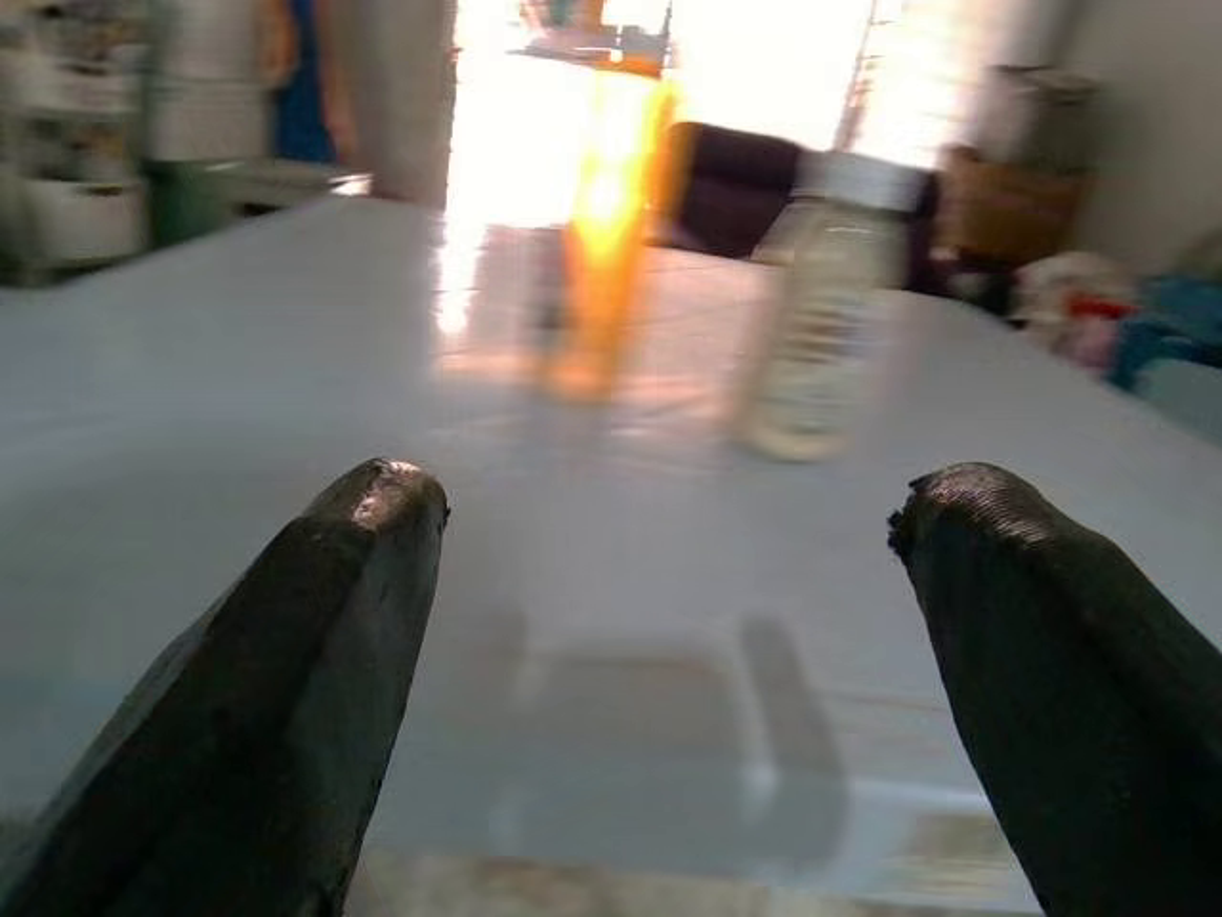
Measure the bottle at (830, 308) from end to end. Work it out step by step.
Physical span ≈ 12.9 cm
Edges: (779, 457), (881, 161)
Span in pixels = √((881 − 779)² + (457 − 161)²) = 313 px
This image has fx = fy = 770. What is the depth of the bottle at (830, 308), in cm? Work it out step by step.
Depth = focal length × physical span ÷ span in pixels = 770 × 12.9 ÷ 313 = 31.7 cm
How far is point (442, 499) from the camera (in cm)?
10.4
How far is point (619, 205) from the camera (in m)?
0.341
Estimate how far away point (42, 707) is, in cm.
16.1
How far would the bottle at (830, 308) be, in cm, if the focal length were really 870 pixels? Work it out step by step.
Depth = focal length × physical span ÷ span in pixels = 870 × 12.9 ÷ 313 = 35.9 cm
